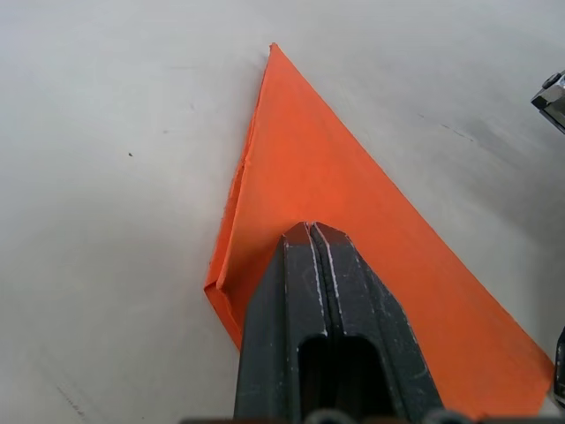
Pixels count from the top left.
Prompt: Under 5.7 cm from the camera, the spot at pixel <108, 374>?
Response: No

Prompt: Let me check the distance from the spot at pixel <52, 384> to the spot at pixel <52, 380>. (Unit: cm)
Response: I'd say 0.1 cm.

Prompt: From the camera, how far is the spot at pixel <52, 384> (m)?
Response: 0.075 m from the camera.

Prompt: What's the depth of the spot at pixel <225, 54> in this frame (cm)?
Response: Maybe 14.1 cm.

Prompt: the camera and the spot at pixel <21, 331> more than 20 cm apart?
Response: No

